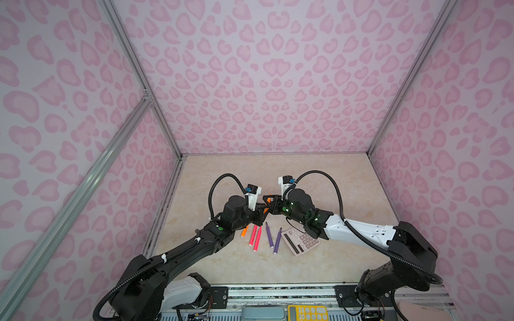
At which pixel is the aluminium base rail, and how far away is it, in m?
(346, 294), 0.754 m
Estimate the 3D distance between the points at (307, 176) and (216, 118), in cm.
61.9
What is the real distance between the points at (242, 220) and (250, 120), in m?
0.613
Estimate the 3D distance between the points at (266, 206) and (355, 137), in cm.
75.4
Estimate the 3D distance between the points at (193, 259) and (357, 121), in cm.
103.4
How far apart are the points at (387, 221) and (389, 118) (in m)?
0.533
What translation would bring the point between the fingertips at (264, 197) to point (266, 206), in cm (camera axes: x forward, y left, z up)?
-3.5, -0.9, -3.3
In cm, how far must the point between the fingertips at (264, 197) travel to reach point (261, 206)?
7.7
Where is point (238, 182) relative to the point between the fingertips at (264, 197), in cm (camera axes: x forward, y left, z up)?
-11.5, 9.1, 6.5
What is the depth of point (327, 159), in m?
1.206
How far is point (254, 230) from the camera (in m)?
0.916
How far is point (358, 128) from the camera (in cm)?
112.9
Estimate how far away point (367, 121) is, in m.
1.093
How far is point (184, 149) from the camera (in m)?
1.249
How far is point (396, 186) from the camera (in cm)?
104.9
